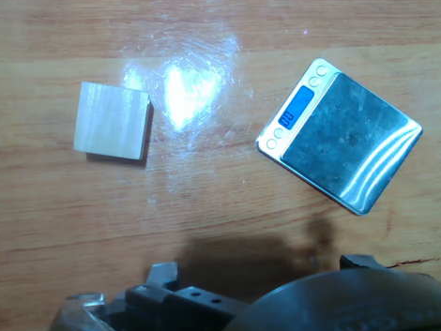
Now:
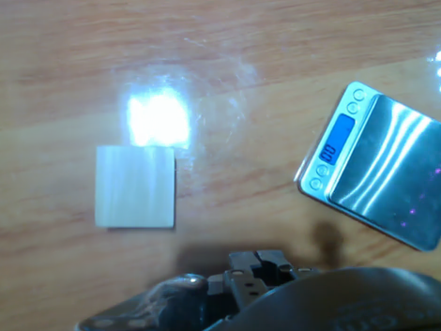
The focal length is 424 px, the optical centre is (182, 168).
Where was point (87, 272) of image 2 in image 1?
[65, 194]
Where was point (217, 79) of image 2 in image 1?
[199, 41]
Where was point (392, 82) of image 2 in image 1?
[355, 64]
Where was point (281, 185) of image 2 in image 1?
[242, 142]
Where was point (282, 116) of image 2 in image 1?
[252, 82]
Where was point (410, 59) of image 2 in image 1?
[374, 45]
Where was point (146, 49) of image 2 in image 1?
[140, 5]
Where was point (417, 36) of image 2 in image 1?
[383, 24]
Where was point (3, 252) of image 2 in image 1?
out of view
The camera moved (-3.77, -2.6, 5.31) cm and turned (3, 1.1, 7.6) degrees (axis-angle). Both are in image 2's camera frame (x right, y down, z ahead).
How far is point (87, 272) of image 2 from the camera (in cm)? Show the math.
Same point in image 1: (65, 194)
Lens distortion: small
Corrected for the turn = (65, 194) rotated by (-3, -1.1, -7.6) degrees = (62, 233)
Disparity in y = 233 - 272 = -39 px
Pixels from centre = 233 - 168 = 65 px
Depth = (focal length · move down - pixels from centre · move ahead) / disparity = (424 · (-2.6) - 65 · 5.31) / (-39) = (-1102.4 - 345.15) / (-39) = -1447.55 / (-39) = 37.1 cm
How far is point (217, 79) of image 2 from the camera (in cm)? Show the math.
Same point in image 1: (199, 41)
Lens distortion: small
Corrected for the turn = (199, 41) rotated by (-3, -1.1, -7.6) degrees = (175, 64)
Disparity in x = 175 - 217 = -42 px
Pixels from centre = 175 - 182 = -7 px
Depth = (focal length · move right - pixels from centre · move ahead) / disparity = (424 · (-3.77) - (-7) · 5.31) / (-42) = (-1598.48 - (-37.17)) / (-42) = -1561.31 / (-42) = 37.2 cm
